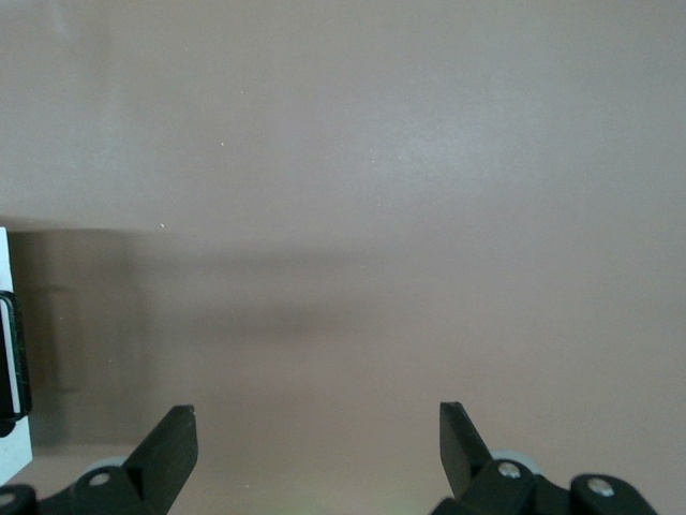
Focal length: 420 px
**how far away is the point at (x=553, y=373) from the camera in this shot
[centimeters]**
62.2 cm

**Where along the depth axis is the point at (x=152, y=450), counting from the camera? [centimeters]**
12.1 cm

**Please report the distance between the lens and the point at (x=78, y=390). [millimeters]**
669 mm

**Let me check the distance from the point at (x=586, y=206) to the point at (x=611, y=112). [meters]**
0.130 m

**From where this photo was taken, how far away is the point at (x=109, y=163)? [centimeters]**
60.8 cm

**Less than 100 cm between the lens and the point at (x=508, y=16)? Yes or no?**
yes

